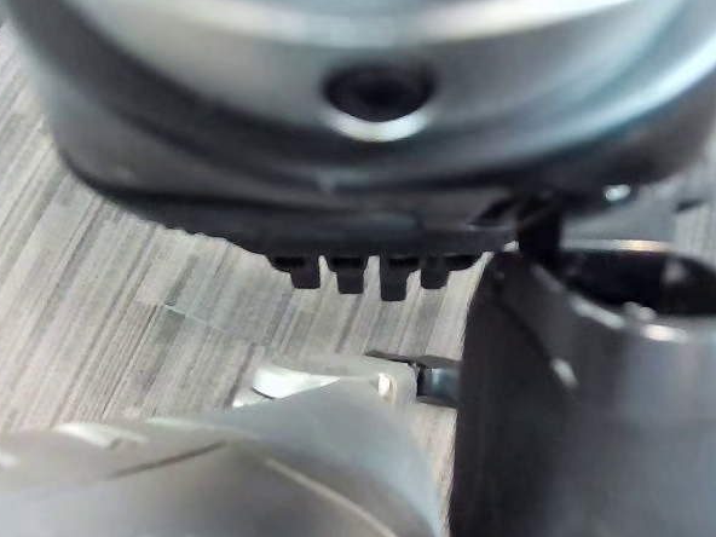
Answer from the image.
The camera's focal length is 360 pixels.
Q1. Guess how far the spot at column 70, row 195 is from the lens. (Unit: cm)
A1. Roughly 67.9 cm.

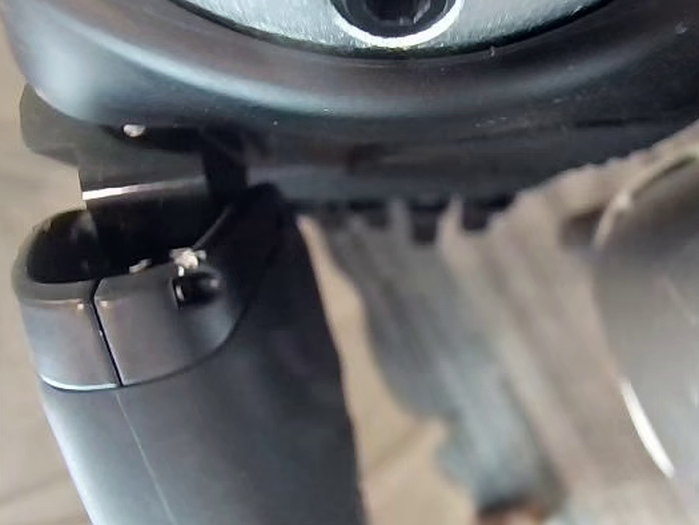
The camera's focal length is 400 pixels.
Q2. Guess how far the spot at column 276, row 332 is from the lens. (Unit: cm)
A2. Roughly 5.7 cm.

